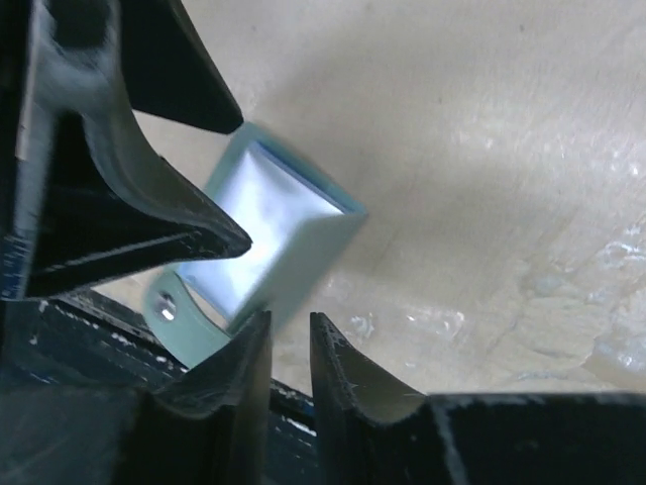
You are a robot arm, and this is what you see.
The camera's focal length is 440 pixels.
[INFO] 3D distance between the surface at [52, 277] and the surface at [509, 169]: 184 millimetres
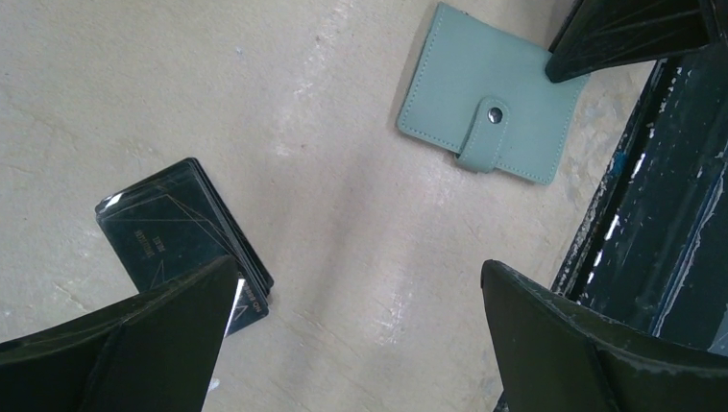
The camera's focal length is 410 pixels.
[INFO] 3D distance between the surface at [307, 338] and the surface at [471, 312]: 104 millimetres
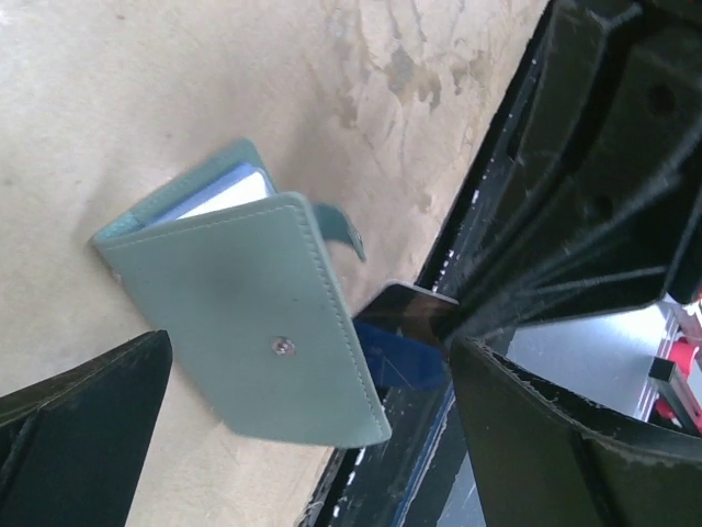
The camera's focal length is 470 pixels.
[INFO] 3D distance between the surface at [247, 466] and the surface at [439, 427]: 148 millimetres
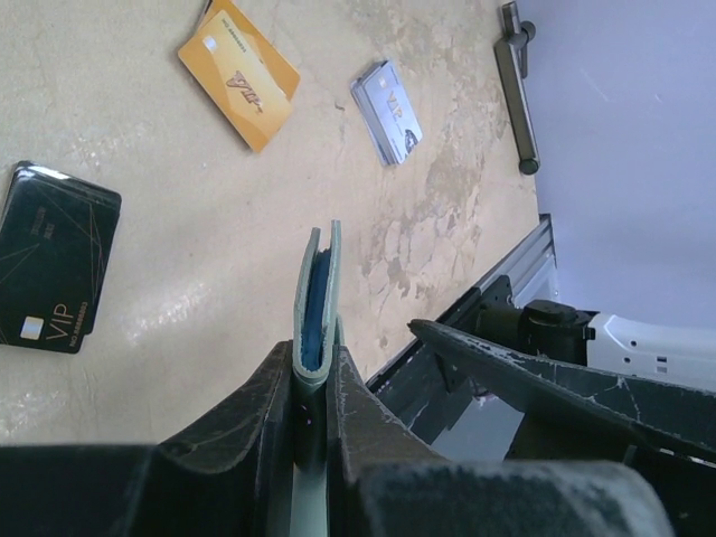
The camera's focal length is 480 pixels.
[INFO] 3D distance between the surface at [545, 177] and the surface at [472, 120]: 239 millimetres
